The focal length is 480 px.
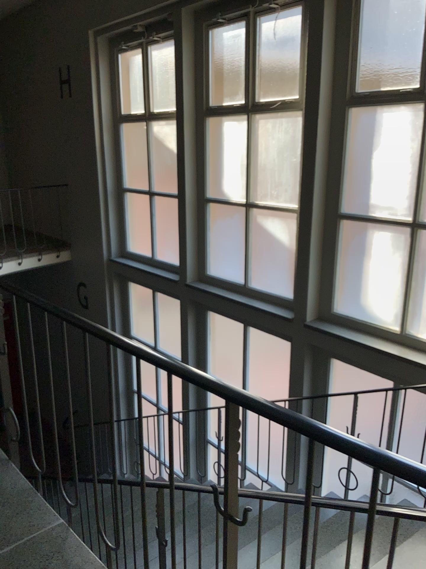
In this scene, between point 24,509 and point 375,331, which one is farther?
point 375,331

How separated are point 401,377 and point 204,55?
11.3ft

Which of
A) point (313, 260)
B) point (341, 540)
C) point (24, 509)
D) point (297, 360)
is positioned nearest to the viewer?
point (24, 509)

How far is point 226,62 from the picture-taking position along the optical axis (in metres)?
4.48

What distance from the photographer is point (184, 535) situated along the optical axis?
7.88 ft

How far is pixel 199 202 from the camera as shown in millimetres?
4953

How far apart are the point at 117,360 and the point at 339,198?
2.83 metres

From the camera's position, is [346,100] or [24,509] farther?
[346,100]

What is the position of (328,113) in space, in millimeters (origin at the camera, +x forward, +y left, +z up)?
(3625, -872, 1288)

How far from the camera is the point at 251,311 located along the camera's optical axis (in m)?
4.65

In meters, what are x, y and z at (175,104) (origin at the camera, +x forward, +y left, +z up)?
(4.90, 0.40, 1.83)

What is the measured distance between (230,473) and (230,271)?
3.85 metres

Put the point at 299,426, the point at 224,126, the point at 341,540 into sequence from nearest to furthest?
the point at 299,426 < the point at 341,540 < the point at 224,126

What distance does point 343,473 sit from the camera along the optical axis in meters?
3.60

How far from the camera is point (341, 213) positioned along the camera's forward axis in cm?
381

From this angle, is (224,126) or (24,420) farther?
(224,126)

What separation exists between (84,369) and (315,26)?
10.2ft

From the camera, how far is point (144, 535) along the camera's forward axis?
178cm

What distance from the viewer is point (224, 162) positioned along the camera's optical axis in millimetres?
4887

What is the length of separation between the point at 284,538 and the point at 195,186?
363 cm

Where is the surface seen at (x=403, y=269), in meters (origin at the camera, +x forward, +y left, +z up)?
(3.48, -1.39, 0.10)

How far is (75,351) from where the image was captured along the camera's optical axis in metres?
1.62

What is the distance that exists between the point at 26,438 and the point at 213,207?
3.34 meters
